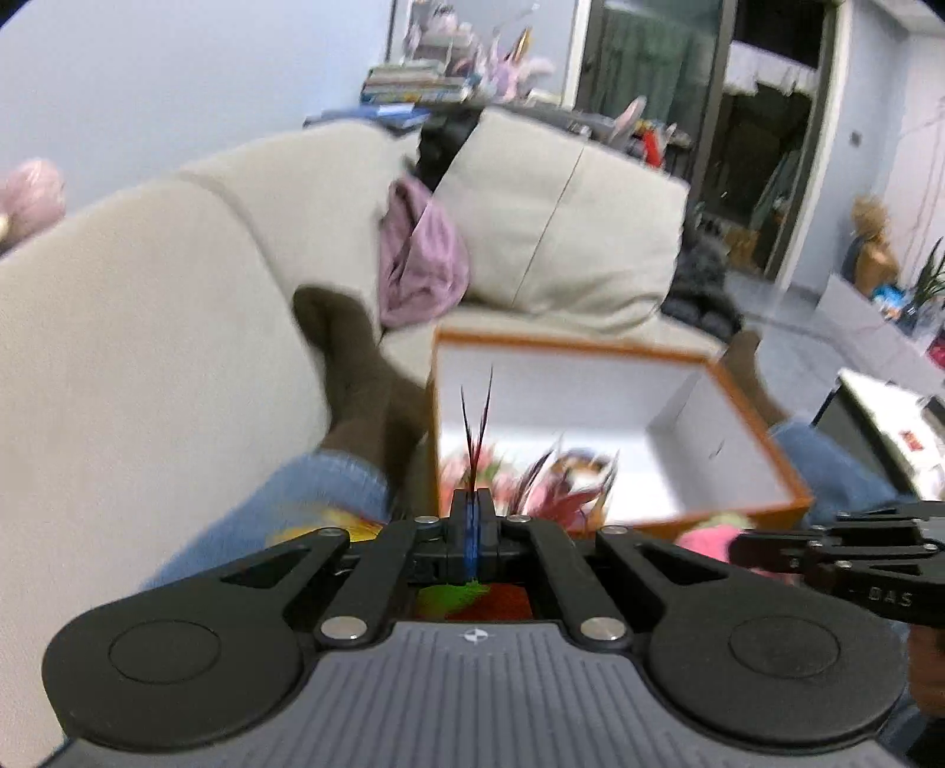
Not the length, the width: how wide is the pink garment at x=424, y=257 (cm)? Leave out the unit.
Answer:
13.2
Would you say the cushion at x=569, y=230 or the box at x=690, y=449 is farther from the camera?
Answer:
cushion
Find the depth of the pink garment at x=424, y=257. Give it in cm. Leave out the unit.
Answer:
59.2
